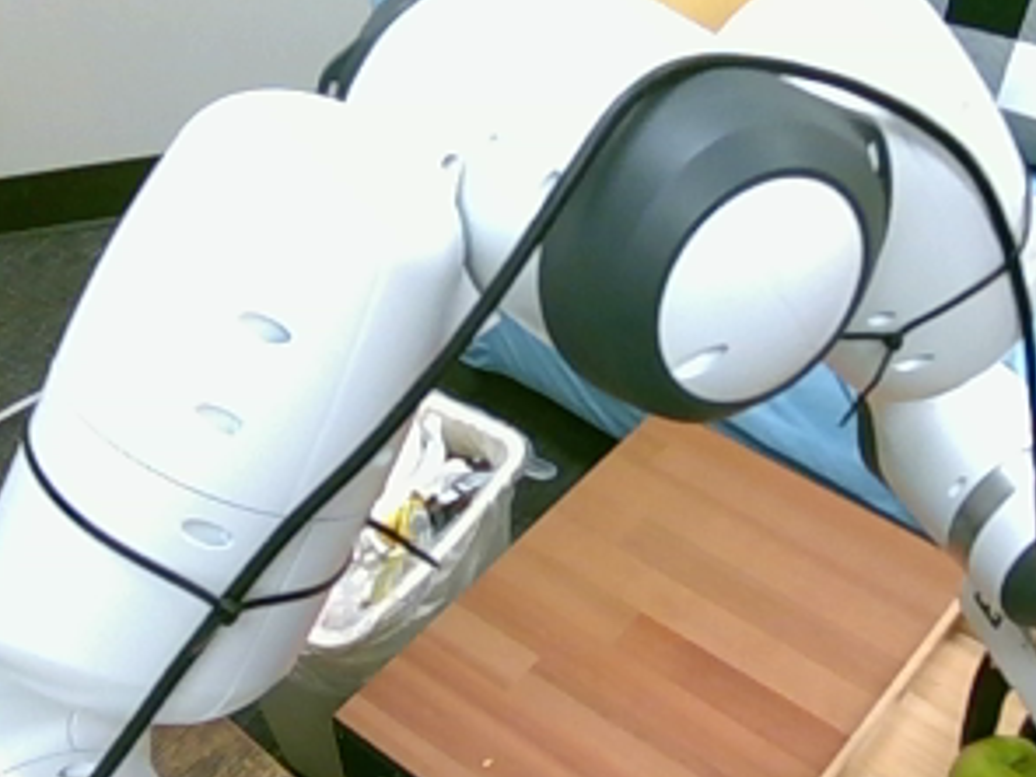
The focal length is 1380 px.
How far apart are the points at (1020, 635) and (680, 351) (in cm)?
57.4
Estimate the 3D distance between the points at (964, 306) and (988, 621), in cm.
44.9
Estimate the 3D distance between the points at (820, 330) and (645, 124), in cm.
8.0
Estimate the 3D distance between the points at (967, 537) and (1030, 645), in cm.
18.6
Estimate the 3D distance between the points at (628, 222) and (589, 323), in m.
0.03
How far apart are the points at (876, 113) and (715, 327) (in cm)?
12.4
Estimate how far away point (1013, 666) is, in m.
0.89
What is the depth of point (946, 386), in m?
0.56
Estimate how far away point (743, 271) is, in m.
0.38
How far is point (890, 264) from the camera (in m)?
0.49
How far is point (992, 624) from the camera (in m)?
0.91
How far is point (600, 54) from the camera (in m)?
0.41
